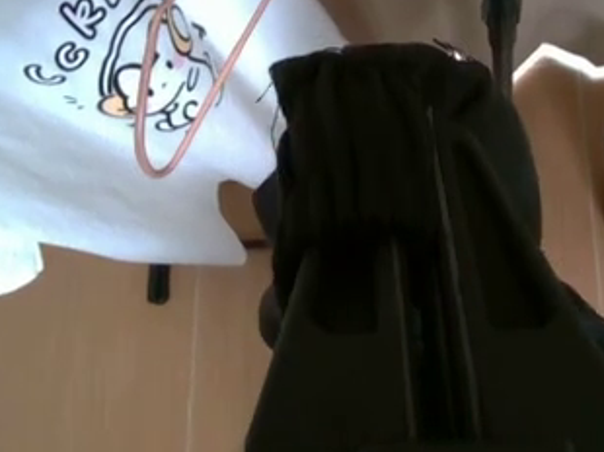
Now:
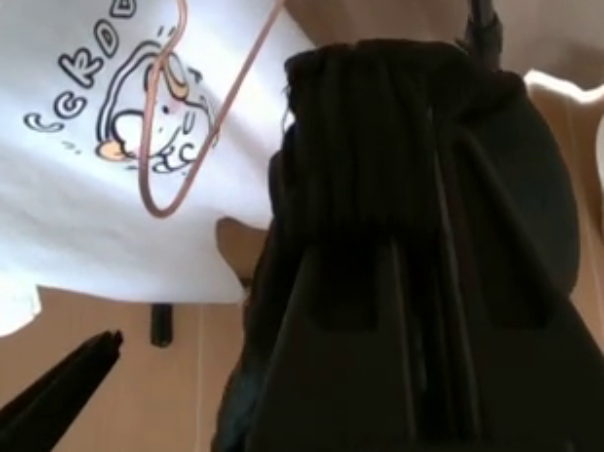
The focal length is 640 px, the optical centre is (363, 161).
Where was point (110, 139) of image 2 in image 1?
[112, 94]
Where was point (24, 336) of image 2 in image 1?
[25, 293]
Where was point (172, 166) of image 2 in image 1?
[175, 124]
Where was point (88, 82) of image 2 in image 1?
[91, 33]
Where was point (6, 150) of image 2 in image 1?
[7, 103]
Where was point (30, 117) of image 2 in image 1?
[30, 69]
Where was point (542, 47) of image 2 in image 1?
[557, 20]
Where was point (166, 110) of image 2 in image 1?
[170, 65]
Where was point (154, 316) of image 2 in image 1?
[152, 274]
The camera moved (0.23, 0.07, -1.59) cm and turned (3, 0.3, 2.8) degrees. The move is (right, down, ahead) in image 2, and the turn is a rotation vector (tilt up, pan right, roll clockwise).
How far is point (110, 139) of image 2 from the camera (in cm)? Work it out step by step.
In image 1: (112, 94)
Lens distortion: small
With the camera's turn undone = (112, 94) rotated by (-3, -0.3, -2.8) degrees = (107, 140)
Shift in x = 107 − 110 = -3 px, too small to triangulate
Depth ≈ 64.1 cm
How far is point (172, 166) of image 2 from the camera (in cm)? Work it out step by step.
In image 1: (175, 124)
Lens distortion: small
With the camera's turn undone = (175, 124) rotated by (-3, -0.3, -2.8) degrees = (171, 167)
Shift in x = 171 − 172 = -1 px, too small to triangulate
Depth ≈ 73.7 cm
